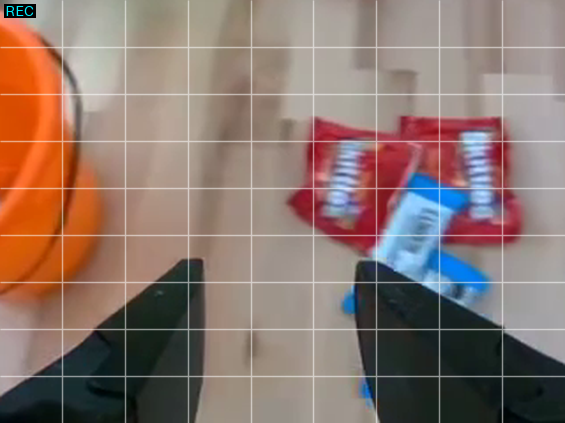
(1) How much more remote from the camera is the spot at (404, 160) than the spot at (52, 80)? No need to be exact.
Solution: around 10cm
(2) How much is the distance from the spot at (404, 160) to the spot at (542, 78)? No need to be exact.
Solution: around 11cm
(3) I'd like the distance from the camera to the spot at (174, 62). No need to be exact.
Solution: around 43cm
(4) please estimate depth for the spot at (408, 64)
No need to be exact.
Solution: around 40cm
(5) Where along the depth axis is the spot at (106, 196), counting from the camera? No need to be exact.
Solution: around 39cm
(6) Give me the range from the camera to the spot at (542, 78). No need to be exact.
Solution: around 39cm
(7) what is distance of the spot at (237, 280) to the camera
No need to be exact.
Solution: around 36cm
